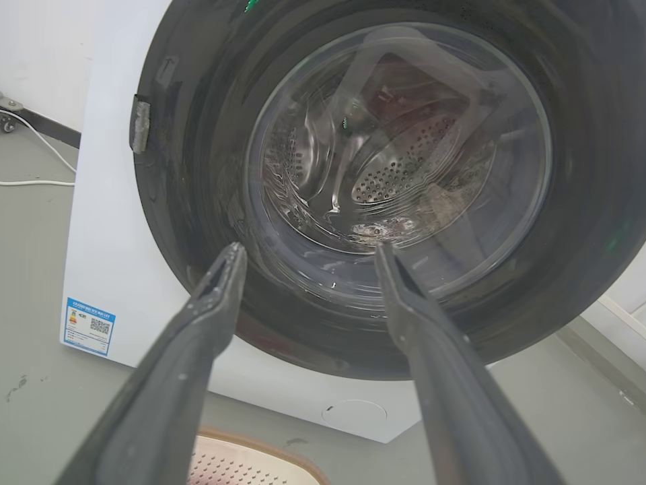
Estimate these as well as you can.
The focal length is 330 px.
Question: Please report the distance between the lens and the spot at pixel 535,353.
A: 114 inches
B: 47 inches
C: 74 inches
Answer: B

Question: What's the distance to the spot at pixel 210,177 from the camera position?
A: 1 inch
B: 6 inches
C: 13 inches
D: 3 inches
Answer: C

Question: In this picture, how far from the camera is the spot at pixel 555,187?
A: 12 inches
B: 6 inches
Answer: A

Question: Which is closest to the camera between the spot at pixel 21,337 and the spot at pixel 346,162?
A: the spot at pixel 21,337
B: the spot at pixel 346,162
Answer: B

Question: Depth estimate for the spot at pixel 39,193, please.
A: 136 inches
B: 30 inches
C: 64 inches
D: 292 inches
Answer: B

